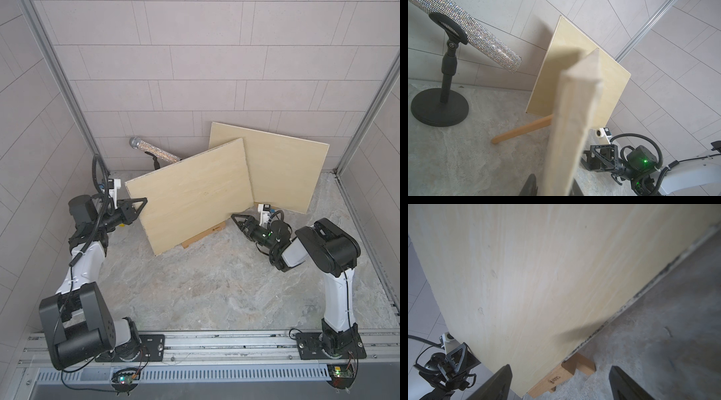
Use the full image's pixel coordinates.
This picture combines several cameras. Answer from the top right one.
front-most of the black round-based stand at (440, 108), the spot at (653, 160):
the black round-based stand at (440, 108)
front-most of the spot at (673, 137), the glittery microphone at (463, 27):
the glittery microphone at (463, 27)
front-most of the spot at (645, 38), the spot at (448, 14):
the spot at (448, 14)
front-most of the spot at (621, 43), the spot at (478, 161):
the spot at (478, 161)
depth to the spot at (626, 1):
58.9cm
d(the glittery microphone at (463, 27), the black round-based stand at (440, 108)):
20.4cm
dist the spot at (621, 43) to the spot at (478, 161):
86.3cm
